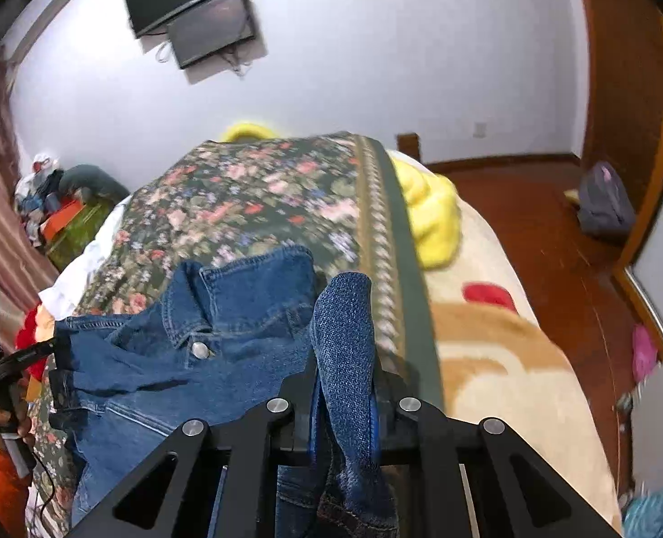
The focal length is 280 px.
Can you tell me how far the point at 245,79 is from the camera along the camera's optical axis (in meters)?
1.08

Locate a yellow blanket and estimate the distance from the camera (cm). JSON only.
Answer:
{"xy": [429, 217], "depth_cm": 34.2}

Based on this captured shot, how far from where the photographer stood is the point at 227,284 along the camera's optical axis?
0.914 ft

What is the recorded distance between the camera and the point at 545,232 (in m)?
0.99

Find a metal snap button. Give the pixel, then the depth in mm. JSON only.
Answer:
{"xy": [199, 348], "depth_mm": 251}

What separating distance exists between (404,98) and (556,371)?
4.696ft

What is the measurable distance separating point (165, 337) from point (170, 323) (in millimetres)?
22

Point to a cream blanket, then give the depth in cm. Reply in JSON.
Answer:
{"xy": [510, 335], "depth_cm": 21.6}

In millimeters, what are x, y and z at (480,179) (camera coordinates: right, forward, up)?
(844, 1368, 523)

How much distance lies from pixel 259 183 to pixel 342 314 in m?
0.46

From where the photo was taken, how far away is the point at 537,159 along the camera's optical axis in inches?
54.88

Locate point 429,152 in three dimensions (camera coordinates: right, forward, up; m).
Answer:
(0.558, 1.432, 0.680)

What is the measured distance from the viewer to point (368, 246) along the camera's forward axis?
0.32 m

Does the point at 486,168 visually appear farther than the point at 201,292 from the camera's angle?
Yes

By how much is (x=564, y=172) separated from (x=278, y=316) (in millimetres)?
1993

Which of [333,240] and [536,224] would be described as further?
[536,224]

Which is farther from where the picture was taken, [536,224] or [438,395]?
[536,224]

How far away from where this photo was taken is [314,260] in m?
0.32

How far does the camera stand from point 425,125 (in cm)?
131.7

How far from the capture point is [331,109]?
124.7 centimetres
